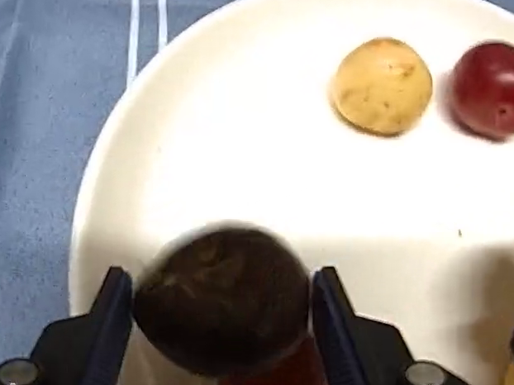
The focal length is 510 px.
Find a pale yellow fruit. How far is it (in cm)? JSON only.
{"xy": [382, 86], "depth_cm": 17.7}
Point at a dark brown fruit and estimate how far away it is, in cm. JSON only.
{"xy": [223, 301], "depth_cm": 10.5}
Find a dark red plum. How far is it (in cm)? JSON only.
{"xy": [496, 87], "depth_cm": 17.7}
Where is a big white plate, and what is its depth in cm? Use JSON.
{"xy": [261, 153], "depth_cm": 18.4}
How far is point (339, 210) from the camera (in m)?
0.177
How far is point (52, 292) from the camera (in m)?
0.148
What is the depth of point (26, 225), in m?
0.160
